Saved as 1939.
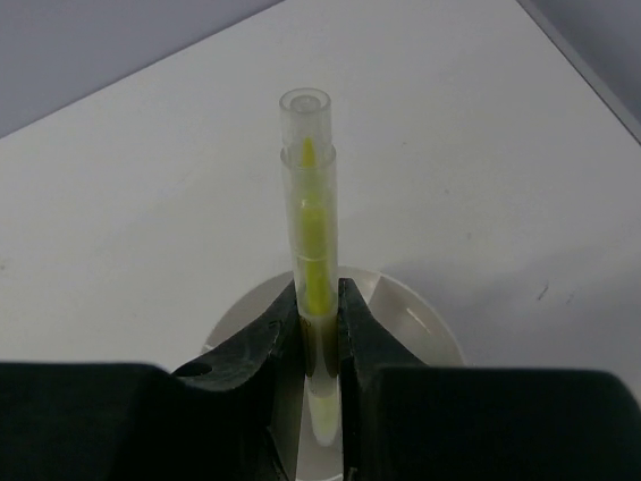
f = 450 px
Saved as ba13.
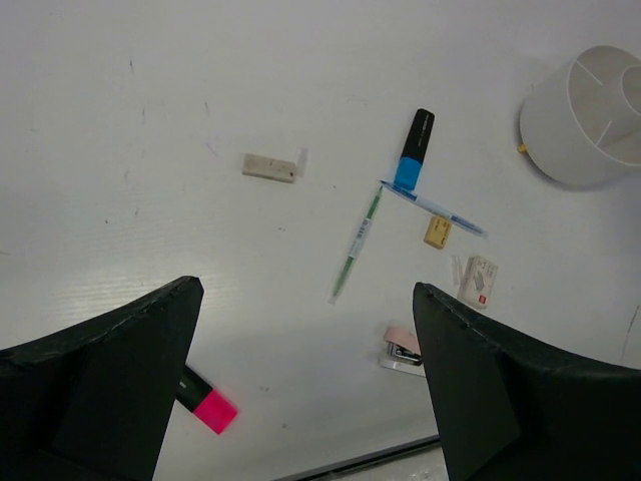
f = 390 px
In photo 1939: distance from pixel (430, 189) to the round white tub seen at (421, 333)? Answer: 14.7 cm
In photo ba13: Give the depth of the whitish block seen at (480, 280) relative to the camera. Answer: 44.3 cm
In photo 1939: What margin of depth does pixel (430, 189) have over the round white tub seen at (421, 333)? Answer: 11.2 cm
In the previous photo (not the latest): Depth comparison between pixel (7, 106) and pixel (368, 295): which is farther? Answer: Pixel (7, 106)
